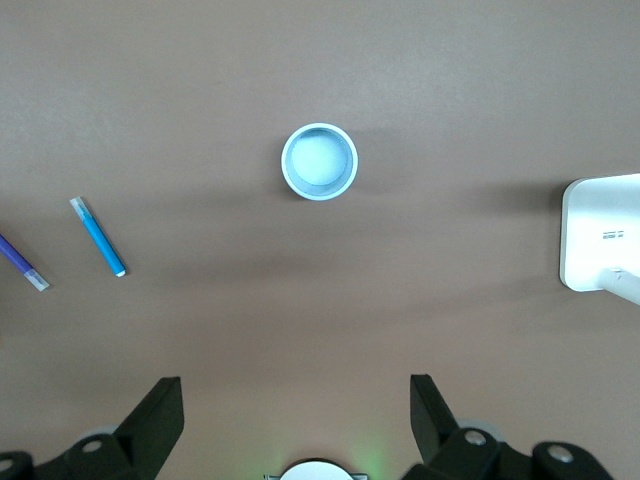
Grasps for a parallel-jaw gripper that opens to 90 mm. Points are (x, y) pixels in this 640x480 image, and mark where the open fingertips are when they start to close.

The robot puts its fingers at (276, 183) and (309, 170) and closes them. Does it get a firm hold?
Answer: Yes

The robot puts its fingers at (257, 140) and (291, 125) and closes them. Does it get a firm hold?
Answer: No

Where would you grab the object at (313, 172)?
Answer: [[292, 193], [361, 170]]

